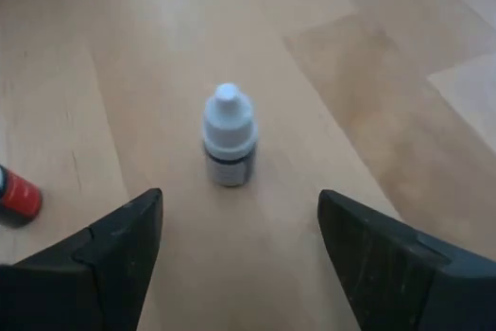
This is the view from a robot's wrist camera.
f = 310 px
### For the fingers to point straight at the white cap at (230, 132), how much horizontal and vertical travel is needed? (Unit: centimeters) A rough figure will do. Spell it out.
Left by one centimetre, up by three centimetres

